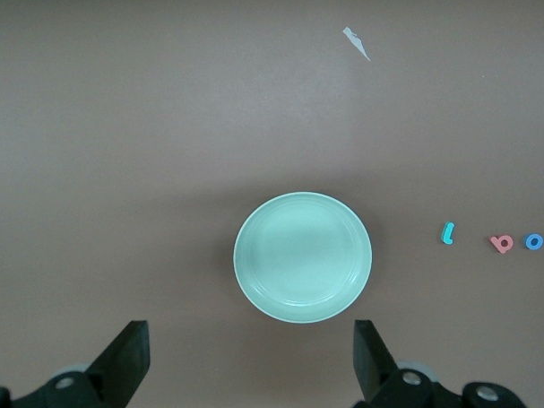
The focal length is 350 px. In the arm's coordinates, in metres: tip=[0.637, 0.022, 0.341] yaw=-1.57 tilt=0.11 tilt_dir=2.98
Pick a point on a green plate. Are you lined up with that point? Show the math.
Green plate: pixel (302, 251)
Going straight down, the gripper lands at: (271, 192)
Error right in the image ≈ 0.045 m
Error up in the image ≈ -0.088 m
Image right, in the arm's axes = (cos(yaw), sin(yaw)) = (cos(-1.57), sin(-1.57)) = (0.001, -1.000)
Image up, in the arm's axes = (-sin(yaw), cos(yaw)) = (1.000, 0.001)
Move = error right × image right + error up × image up = 0.045 × (0.001, -1.000) + (-0.088) × (1.000, 0.001) = (-0.088, -0.045) m
New position = tip + move = (0.637, 0.022) + (-0.088, -0.045) = (0.549, -0.023) m
Distance to move = √((-0.088)² + (-0.045)²) = 0.099 m
Lined up (within 0.02 m)? 0.099 ≥ 0.02, so no
